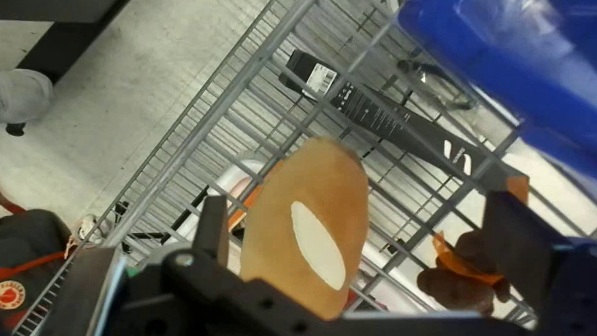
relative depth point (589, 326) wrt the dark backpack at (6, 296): -0.802m.
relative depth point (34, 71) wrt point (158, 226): -0.172m.
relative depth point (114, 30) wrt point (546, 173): -0.164m.
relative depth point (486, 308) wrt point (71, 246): -0.669m.
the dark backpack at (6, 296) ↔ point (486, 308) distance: 0.926m.
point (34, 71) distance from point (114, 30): 0.159m.
